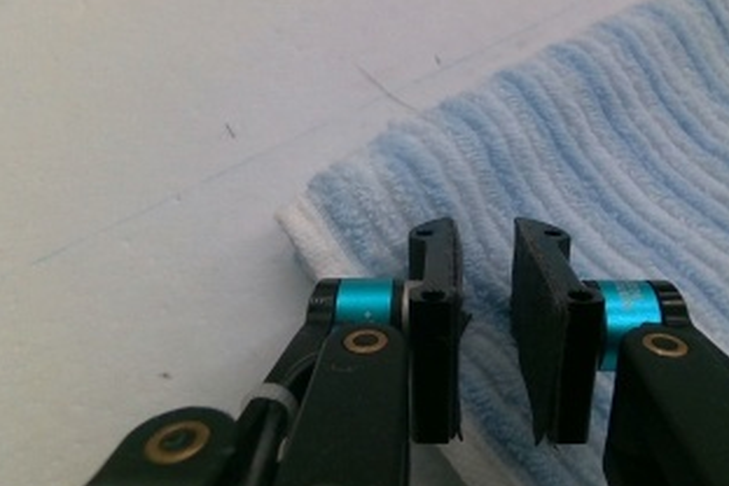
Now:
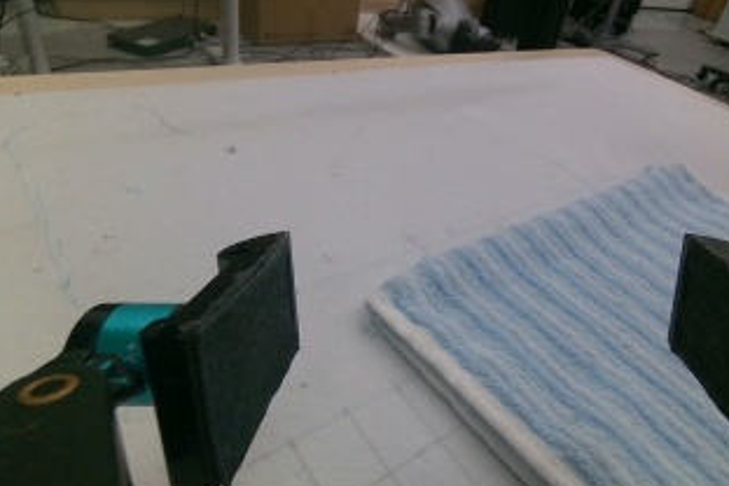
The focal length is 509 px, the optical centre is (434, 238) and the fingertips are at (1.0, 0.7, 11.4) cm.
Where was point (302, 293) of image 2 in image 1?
[185, 198]
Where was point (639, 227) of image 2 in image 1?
out of view
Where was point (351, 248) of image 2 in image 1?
[273, 111]
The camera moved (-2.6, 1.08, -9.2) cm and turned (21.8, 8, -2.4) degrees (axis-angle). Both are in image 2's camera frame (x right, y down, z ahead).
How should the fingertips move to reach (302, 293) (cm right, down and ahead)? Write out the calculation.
Same point in image 1: (185, 198)
Lens distortion: small
With the camera's turn undone = (185, 198) rotated by (-21.8, -8, 2.4) degrees = (74, 388)
Parallax in x = 74 - 302 = -228 px
Pixels from centre = 74 - 434 = -360 px
Depth = (focal length × move right - pixels from centre × move ahead) / parallax = (509 × (-2.6) - (-360) × (-9.2)) / (-228) = (-1323.4 - 3312) / (-228) = -4635.4 / (-228) = 20.3 cm
Right of the camera = (x - centre x) × depth / focal length = (302 - 434) × 20.3 / 509 = -5.3 cm
Down from the camera = (y - centre y) × depth / focal length = (293 - 238) × 20.3 / 509 = 2.2 cm
Offset = (right, down, depth) - fingertips = (-5.3, 2.2, 20.3) - (1.0, 0.7, 11.4) = (-6.3, 1.5, 8.9) cm
If I closed now, would that point be between the fingertips? no
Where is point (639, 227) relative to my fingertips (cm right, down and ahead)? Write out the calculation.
Same point in image 1: out of view, so can't triangulate
Depth by eye ≈ 29.8 cm
Right of the camera = (x - centre x) × depth / focal length = (639 - 434) × 29.8 / 509 = 12.0 cm
Down from the camera = (y - centre y) × depth / focal length = (227 - 238) × 29.8 / 509 = -0.6 cm
Offset = (right, down, depth) - fingertips = (12.0, -0.6, 29.8) - (1.0, 0.7, 11.4) = (11.0, -1.3, 18.4) cm
If I closed now, would that point be between the fingertips? no
